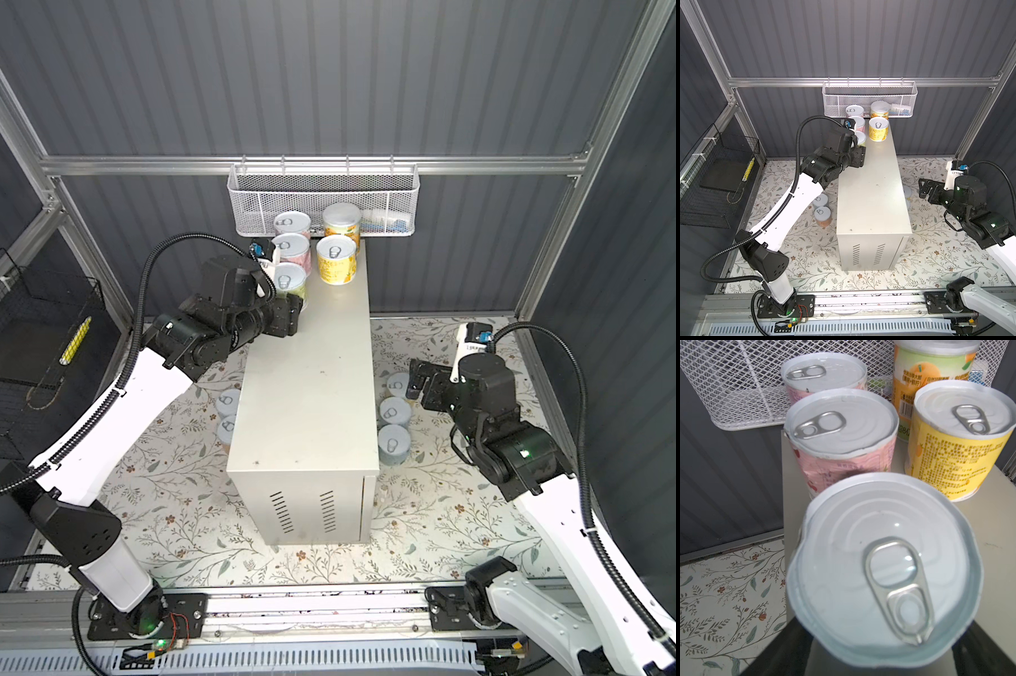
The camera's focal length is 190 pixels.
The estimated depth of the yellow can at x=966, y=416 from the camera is 12.1 cm.
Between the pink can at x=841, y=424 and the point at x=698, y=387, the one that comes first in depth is the pink can at x=841, y=424.
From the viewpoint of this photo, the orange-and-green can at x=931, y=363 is 14.2 cm away.
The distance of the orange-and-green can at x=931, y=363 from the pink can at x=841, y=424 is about 9.3 cm.
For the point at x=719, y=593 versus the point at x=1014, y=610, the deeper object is the point at x=719, y=593.
